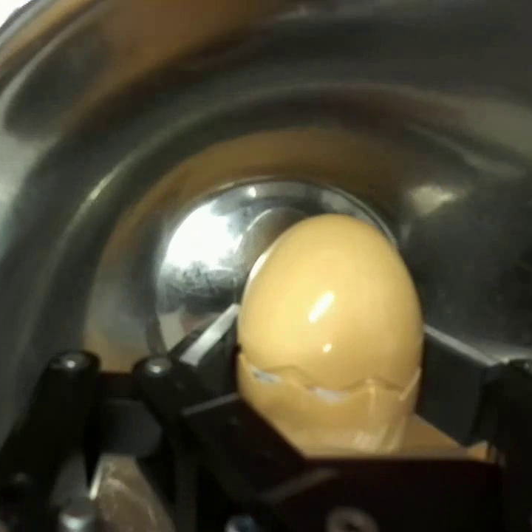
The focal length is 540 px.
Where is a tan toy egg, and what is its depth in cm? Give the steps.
Location: (329, 295)
Opposite edges: (236, 335), (423, 335)
Apparent size = 423 - 236 = 187 px
Physical size ~ 4.8 cm
Distance from the camera = focal length * physical size / apparent size = 540 * 4.8 / 187 = 13.9 cm
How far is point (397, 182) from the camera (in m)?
0.17
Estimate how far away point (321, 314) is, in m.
0.13
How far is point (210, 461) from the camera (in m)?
0.09
